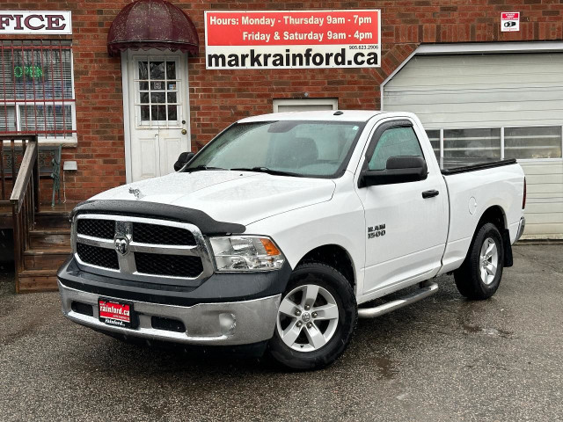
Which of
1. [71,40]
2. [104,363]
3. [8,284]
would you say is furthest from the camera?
[71,40]

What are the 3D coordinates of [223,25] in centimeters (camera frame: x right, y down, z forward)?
(-88, -283, 1065)

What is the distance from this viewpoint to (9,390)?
4625 millimetres

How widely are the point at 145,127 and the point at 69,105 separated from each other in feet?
3.98

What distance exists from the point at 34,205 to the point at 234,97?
3.43 m

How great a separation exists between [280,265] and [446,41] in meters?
7.59

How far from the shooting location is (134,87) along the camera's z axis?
422 inches

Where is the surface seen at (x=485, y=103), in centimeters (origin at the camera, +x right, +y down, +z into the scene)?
(331, -175, 1130)

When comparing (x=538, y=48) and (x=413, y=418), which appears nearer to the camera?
(x=413, y=418)

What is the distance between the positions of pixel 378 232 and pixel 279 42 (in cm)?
615

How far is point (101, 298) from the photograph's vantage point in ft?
15.1

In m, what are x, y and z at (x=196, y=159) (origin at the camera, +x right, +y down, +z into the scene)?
(-0.75, -0.46, 6.16)

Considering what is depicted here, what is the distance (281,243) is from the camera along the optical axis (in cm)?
446

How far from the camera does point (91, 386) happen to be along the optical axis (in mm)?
4660

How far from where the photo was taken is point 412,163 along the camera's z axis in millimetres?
5215

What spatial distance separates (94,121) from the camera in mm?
10609

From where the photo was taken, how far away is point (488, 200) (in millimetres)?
6879

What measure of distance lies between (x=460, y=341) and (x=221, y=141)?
268 cm

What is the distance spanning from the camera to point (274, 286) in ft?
14.3

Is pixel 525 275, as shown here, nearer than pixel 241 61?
Yes

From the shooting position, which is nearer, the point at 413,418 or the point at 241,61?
the point at 413,418

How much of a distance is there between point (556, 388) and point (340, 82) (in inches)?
281

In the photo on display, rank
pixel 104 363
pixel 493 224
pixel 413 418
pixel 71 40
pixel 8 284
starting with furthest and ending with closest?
pixel 71 40, pixel 8 284, pixel 493 224, pixel 104 363, pixel 413 418
